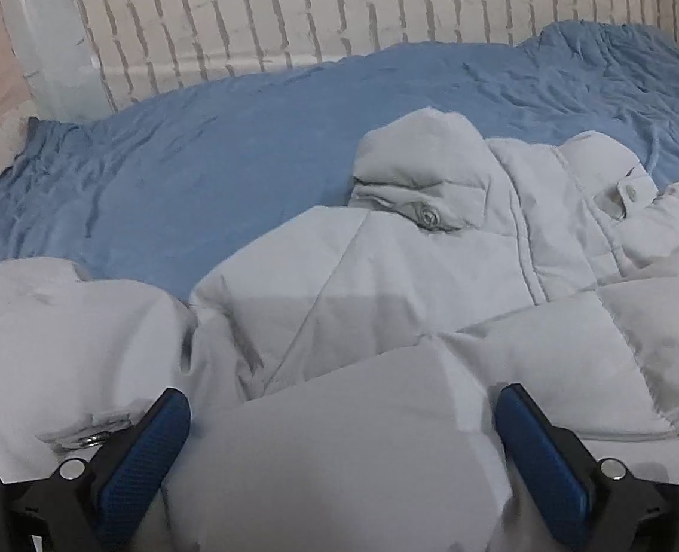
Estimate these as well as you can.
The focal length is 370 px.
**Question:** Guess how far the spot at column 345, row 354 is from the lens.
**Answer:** 13.3 centimetres.

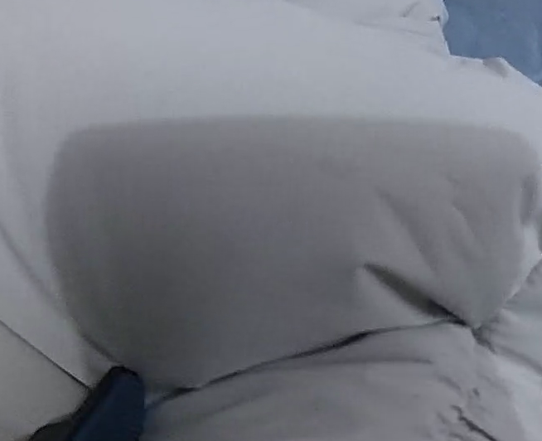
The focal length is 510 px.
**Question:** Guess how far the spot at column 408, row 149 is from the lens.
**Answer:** 8.5 centimetres.

